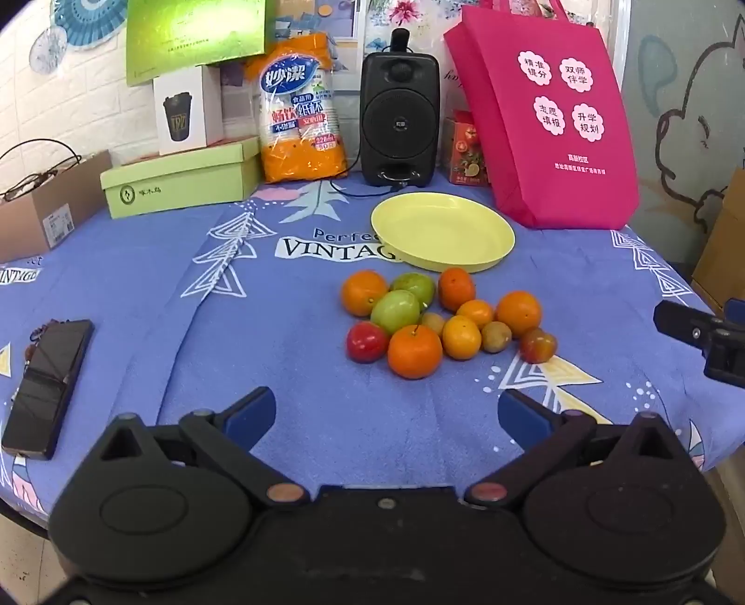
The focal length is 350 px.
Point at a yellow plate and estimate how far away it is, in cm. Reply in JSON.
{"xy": [436, 231], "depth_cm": 45.2}
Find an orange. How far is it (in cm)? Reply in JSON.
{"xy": [415, 347], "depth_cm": 25.8}
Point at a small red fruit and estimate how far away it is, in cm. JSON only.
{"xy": [366, 339], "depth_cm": 27.4}
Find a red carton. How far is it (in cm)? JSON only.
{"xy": [461, 160], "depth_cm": 55.1}
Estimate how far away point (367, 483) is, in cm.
20.0
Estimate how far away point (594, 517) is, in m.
0.046
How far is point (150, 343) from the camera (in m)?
0.274
